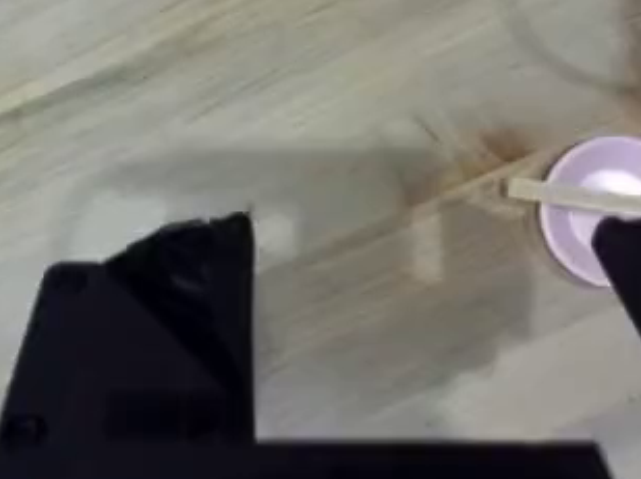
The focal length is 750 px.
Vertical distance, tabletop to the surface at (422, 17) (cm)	0.0
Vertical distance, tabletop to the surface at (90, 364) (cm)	30.6
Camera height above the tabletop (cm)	41.2
